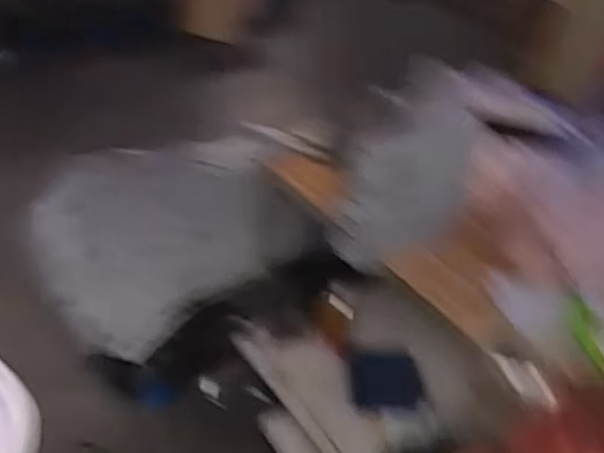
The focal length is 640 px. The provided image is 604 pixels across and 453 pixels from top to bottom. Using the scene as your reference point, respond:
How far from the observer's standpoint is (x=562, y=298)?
3.355ft

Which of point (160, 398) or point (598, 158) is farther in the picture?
point (160, 398)

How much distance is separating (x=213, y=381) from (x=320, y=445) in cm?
37.0

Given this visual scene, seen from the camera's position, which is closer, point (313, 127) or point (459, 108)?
point (459, 108)

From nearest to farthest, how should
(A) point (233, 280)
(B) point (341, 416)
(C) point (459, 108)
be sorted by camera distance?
(C) point (459, 108)
(B) point (341, 416)
(A) point (233, 280)

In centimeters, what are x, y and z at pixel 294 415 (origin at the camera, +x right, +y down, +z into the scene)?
(-1.8, 42.3, 143.3)

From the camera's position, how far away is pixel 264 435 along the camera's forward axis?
4.932ft

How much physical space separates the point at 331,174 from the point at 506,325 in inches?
20.21

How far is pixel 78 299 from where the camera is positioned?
1412 mm

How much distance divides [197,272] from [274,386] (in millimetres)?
316

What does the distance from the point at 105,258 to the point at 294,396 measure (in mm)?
524

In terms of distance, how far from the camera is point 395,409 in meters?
1.246

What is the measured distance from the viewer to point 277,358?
145.4 cm

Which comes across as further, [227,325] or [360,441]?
[227,325]

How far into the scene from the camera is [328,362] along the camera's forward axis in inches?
54.64

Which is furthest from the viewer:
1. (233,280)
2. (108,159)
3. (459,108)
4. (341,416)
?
(108,159)

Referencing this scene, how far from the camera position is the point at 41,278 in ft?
4.749

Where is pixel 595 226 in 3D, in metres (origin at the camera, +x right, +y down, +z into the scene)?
(0.559, -0.001, 1.218)

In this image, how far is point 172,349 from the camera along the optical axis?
54.61 inches

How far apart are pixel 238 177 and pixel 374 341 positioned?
1.732 feet

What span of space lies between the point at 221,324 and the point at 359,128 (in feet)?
1.908

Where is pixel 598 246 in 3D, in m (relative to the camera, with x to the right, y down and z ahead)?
(0.574, 0.038, 1.241)

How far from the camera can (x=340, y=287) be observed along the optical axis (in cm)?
136.4
